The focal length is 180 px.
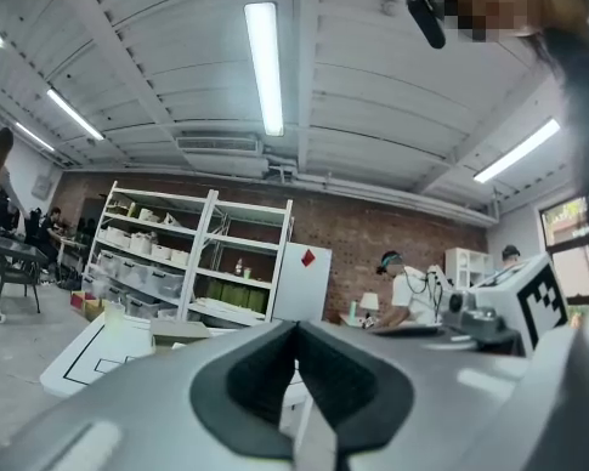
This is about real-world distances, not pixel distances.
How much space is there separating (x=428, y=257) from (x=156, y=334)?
3.430m

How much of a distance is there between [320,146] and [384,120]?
2.992ft

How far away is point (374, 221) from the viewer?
9.114 ft

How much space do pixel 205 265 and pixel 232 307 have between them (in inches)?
35.01

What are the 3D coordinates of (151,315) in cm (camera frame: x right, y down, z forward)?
(-170.8, 96.7, 176.4)

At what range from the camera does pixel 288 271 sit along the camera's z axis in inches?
78.30

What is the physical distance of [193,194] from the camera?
9.548ft

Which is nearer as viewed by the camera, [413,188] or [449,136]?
[449,136]

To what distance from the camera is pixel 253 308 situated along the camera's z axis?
2064 mm

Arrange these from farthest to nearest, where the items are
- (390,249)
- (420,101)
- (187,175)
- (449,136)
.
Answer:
(187,175) > (390,249) > (449,136) > (420,101)

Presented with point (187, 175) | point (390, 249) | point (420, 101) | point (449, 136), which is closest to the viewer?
point (420, 101)

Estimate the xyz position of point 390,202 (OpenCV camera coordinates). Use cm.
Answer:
(149.5, -51.5, 265.0)

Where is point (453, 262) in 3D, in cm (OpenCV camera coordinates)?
(251.8, 44.6, 237.7)

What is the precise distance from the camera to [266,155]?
2467 millimetres

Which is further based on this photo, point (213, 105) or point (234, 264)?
point (234, 264)

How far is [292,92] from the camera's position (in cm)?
163.0

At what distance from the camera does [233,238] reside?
203.2 centimetres

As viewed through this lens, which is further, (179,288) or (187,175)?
(187,175)

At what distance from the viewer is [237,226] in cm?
272.3

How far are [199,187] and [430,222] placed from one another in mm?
4088

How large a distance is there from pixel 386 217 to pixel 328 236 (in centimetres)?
103.0

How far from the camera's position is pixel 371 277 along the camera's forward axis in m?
2.581

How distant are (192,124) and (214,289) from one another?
213.7 cm
